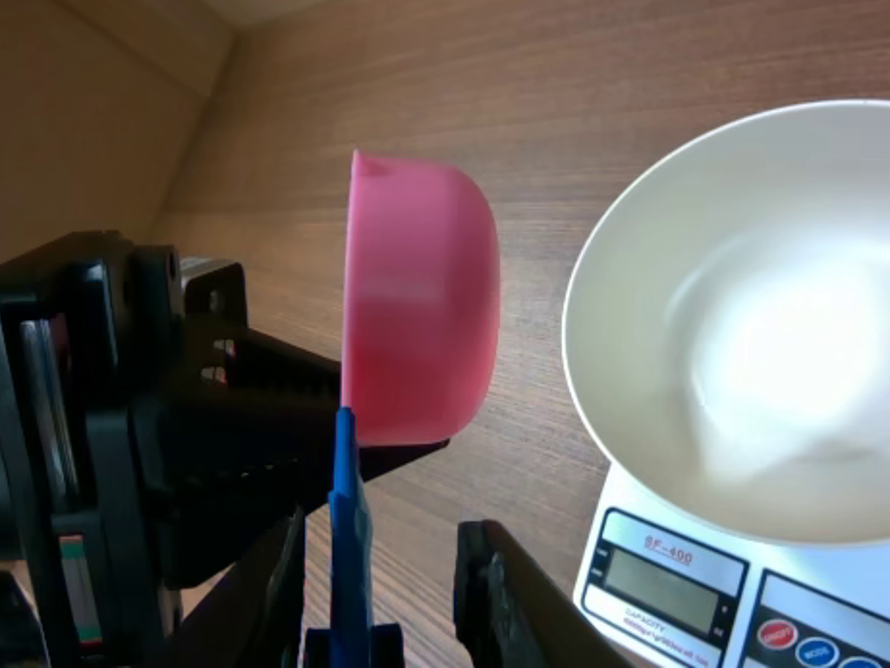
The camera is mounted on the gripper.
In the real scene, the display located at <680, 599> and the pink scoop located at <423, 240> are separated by 25.6cm, point to point.
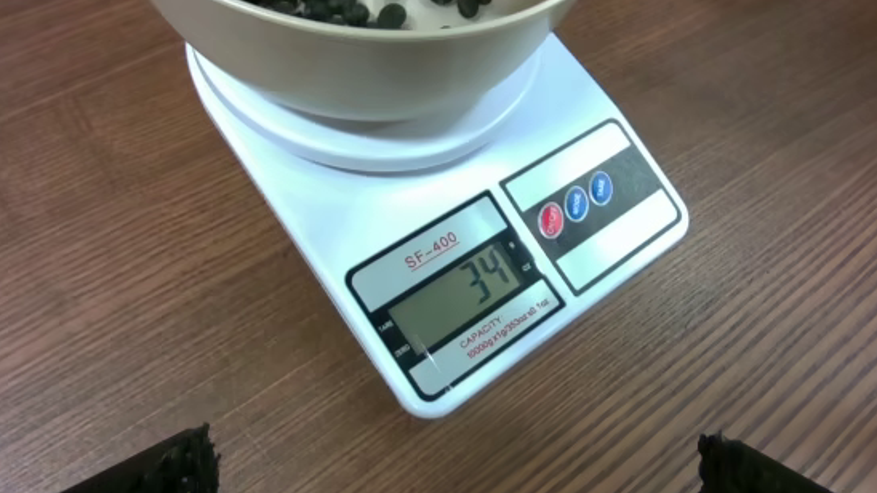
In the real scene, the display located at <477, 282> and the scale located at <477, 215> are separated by 2.7cm, point to point.
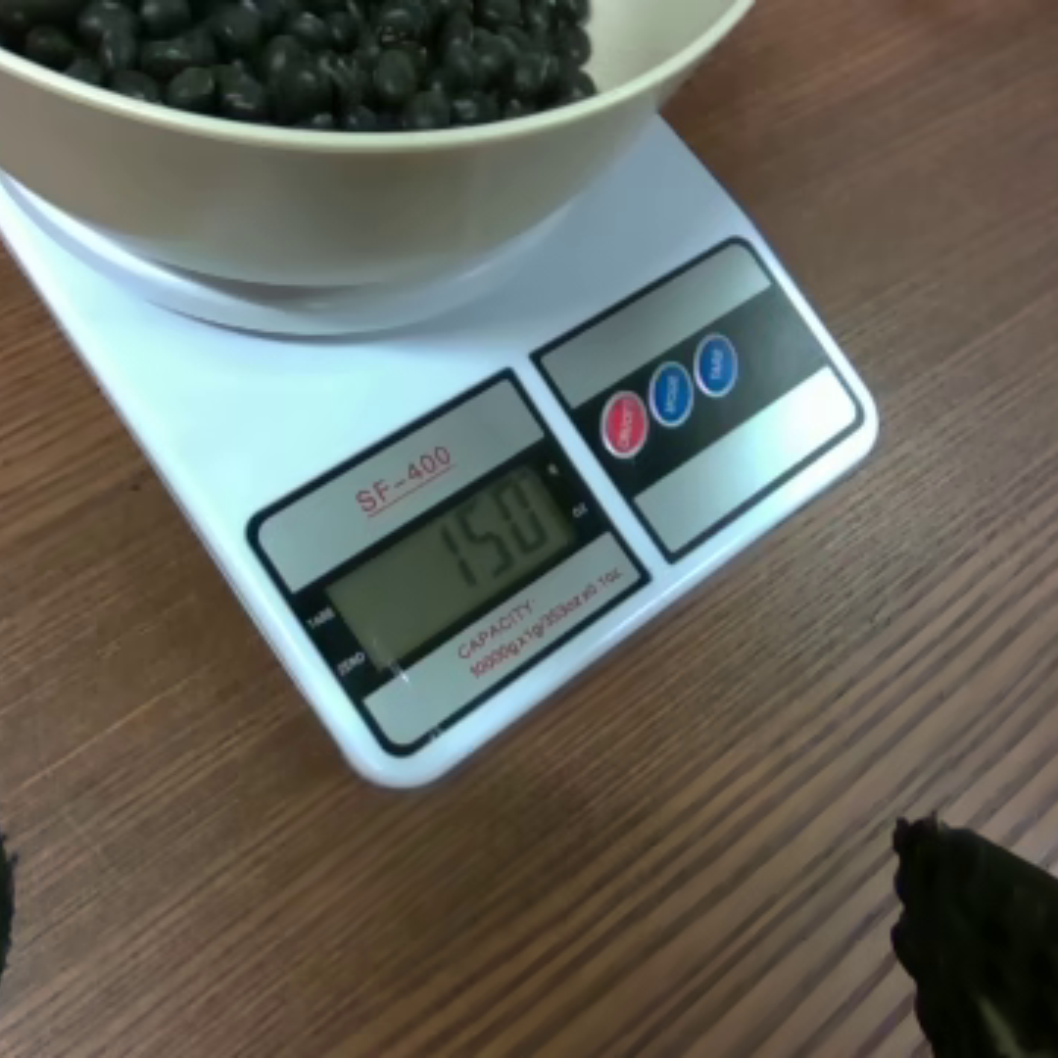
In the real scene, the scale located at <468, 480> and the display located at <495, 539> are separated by 1.4cm, point to point.
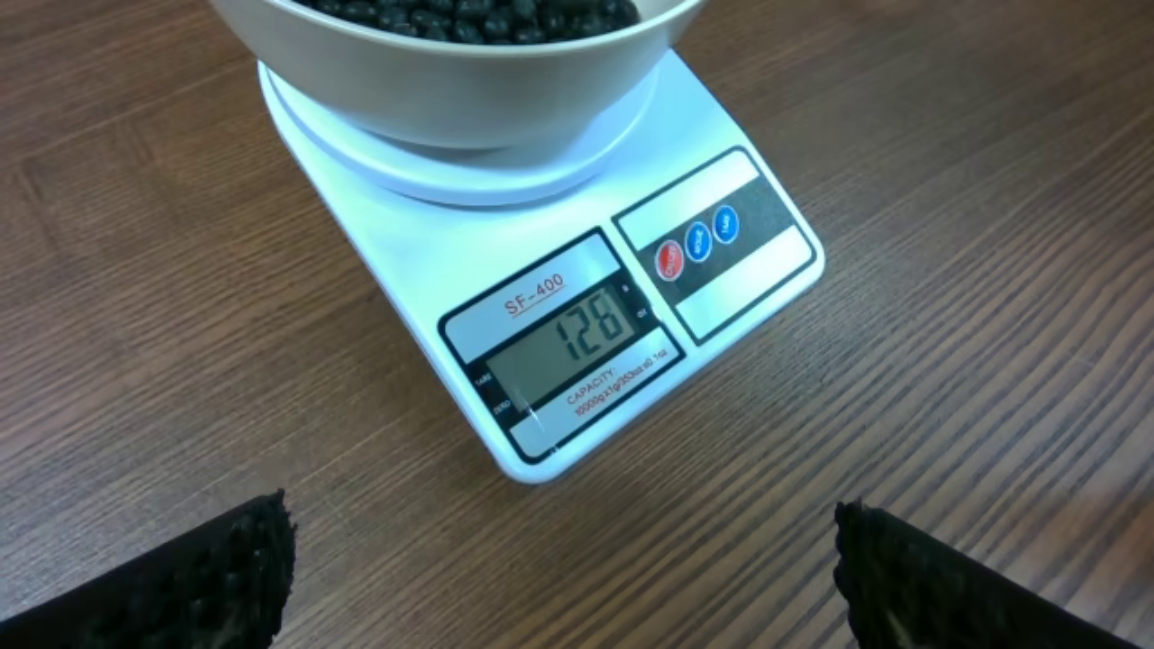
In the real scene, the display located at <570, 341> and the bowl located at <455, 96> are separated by 8.8cm, point to point.
